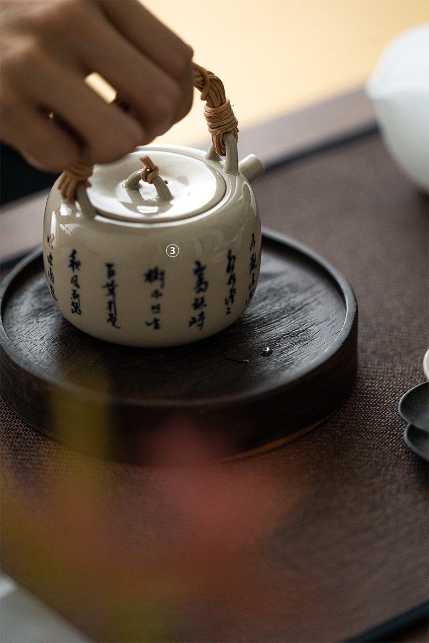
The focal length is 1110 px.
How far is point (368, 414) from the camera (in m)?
0.550
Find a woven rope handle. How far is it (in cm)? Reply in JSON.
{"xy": [211, 112], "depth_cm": 52.4}
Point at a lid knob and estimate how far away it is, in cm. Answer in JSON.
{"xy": [149, 178], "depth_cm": 51.5}
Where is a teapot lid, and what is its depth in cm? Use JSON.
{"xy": [144, 196], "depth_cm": 51.8}
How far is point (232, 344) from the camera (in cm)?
54.6
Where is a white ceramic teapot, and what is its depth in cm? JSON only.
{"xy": [157, 245], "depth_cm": 50.0}
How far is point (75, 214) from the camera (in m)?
0.513
